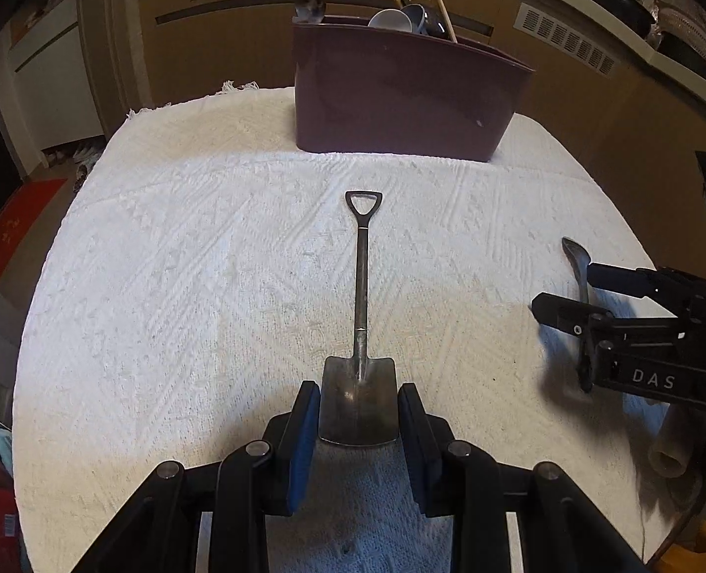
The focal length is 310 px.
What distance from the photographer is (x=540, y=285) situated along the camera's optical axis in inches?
6.93

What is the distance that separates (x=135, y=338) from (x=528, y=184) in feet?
1.075

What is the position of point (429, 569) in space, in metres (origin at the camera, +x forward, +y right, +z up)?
(0.082, 0.031, -0.116)

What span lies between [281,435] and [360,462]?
0.047m

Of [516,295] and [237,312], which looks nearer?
[237,312]

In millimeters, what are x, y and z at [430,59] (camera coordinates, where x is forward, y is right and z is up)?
(164, 52, 160)

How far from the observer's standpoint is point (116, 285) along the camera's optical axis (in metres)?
0.141

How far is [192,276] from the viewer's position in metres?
0.149

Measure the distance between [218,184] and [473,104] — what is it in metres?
0.203

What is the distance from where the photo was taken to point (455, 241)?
0.185 m

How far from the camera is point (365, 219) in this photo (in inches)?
7.28

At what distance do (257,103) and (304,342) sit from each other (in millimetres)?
275

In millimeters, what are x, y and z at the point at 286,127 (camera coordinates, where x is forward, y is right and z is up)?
(244, -60, 145)

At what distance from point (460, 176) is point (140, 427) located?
0.273 m

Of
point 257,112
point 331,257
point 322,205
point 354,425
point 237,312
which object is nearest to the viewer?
point 354,425

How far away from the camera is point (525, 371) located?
140 mm

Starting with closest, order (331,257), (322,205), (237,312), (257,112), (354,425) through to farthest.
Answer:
(354,425)
(237,312)
(331,257)
(322,205)
(257,112)

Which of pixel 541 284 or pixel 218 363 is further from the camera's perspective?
pixel 541 284

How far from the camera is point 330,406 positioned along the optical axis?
11.9 centimetres

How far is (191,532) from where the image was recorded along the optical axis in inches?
1.92

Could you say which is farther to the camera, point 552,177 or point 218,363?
point 552,177

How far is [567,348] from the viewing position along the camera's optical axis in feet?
0.496

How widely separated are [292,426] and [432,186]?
0.629ft
